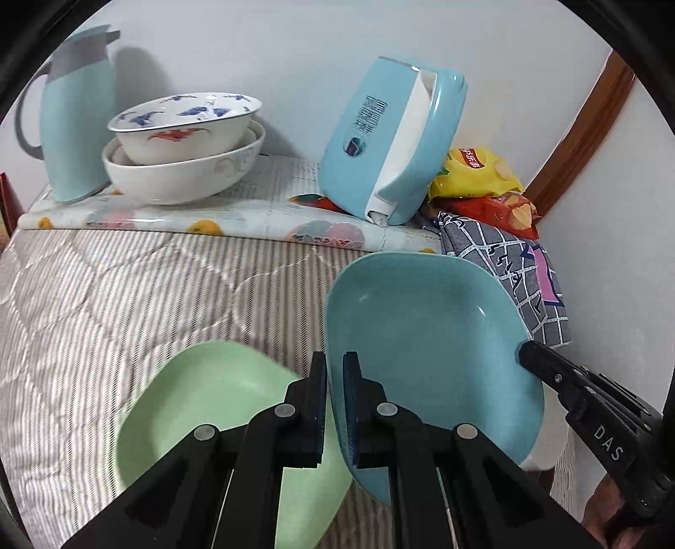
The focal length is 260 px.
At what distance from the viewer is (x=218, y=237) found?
242mm

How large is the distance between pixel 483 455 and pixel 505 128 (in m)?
0.54

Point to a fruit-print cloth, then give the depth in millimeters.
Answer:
(236, 219), 234 millimeters

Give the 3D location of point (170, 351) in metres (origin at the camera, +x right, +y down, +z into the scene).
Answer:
(-0.129, 0.046, 0.173)

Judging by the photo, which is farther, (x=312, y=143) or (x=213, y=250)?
(x=312, y=143)

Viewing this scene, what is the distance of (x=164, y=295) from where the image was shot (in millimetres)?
194

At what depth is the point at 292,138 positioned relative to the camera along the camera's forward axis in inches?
13.75

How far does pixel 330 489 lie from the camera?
5.32 inches

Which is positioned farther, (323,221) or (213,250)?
(323,221)

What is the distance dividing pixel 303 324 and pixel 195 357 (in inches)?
3.85

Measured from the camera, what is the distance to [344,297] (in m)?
0.14

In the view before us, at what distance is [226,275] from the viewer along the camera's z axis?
22.5cm

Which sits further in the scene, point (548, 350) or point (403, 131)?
point (403, 131)

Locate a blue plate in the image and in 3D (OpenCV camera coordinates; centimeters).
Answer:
(430, 338), at (6.6, 3.0, 16.5)

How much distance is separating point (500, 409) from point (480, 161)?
0.37m

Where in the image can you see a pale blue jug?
(79, 118)

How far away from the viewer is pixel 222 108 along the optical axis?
259 millimetres

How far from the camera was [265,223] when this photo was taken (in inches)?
9.50

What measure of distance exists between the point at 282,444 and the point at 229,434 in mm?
18

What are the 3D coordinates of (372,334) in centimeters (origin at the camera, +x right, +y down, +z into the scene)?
(2.4, 2.5, 15.5)

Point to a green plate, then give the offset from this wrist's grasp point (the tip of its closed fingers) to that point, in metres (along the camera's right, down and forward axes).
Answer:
(202,401), offset (-0.091, 0.041, 0.023)

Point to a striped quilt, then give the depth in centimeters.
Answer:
(126, 295), 18.1 centimeters
